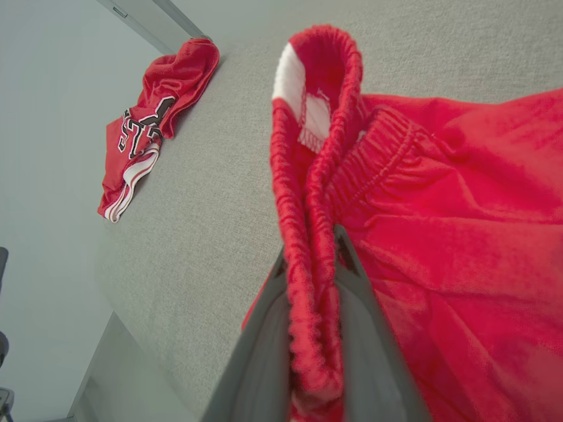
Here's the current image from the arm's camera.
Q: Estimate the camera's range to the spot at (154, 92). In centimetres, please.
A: 40.7 cm.
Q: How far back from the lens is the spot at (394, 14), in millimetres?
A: 223 mm.
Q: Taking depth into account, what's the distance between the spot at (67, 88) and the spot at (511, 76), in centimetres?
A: 83.9 cm.
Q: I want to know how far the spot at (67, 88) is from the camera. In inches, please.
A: 26.8 in.
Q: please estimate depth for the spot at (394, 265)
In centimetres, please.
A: 12.8 cm.
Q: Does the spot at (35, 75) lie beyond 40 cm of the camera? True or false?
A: True.
